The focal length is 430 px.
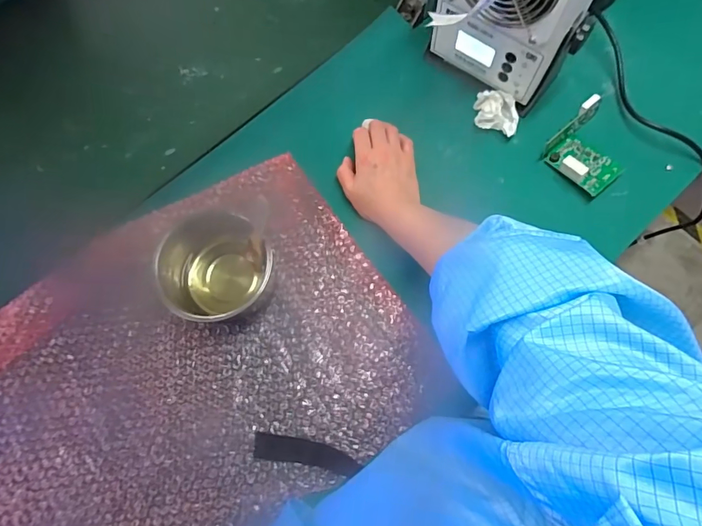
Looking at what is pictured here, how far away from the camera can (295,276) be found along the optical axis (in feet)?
1.694

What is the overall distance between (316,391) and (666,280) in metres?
1.340

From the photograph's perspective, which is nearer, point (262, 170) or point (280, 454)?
point (280, 454)

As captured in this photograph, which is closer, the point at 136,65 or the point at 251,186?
the point at 251,186

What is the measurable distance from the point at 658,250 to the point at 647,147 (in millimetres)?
1026

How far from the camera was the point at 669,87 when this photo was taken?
1.930 feet

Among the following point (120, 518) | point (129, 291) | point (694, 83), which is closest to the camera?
point (120, 518)

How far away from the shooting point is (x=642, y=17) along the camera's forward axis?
626mm

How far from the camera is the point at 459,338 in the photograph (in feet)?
0.946

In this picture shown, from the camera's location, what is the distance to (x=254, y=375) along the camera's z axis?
0.484 m

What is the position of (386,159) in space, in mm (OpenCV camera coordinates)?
(43, -123, 511)

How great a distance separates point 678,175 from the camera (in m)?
0.526

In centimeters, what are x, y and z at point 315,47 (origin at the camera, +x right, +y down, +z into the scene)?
(-5.1, -31.0, 61.8)

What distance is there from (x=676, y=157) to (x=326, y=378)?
51.2 cm

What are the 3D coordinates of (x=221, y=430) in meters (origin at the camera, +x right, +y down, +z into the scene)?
(-0.141, 0.183, 0.469)

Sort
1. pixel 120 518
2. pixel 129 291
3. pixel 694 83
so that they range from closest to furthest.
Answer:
pixel 120 518, pixel 129 291, pixel 694 83

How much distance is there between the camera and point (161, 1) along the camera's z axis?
0.659 meters

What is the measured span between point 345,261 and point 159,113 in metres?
0.343

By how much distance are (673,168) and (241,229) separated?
0.543 metres

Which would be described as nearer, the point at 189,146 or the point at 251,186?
the point at 251,186

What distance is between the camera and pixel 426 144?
56.6 centimetres

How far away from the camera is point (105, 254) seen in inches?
20.48

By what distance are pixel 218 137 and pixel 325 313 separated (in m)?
0.286
